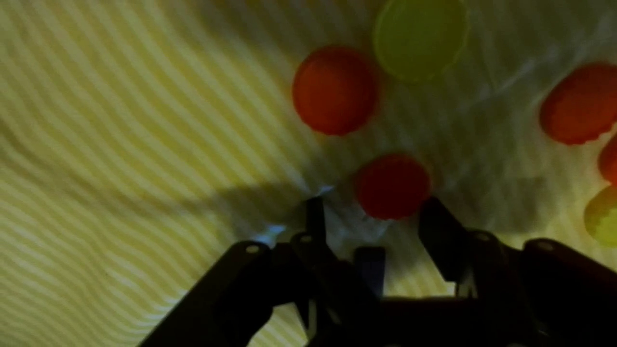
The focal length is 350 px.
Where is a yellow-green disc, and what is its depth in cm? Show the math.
Position in the image: (420, 39)
Edge pixels: (372, 41), (466, 41)
Size in the image = 466 - 372 = 94 px
Physical size ≈ 3.2 cm
Distance from the camera = focal length × physical size / size in the image = 350 × 3.2 / 94 = 11.9 cm
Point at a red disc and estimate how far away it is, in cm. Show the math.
Position in the image: (581, 103)
Edge pixels: (577, 68), (577, 144)
Size in the image = 144 - 68 = 76 px
Physical size ≈ 3.0 cm
Distance from the camera = focal length × physical size / size in the image = 350 × 3.0 / 76 = 13.8 cm
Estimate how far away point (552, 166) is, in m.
0.147
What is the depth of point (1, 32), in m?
0.123
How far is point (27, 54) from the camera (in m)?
0.126
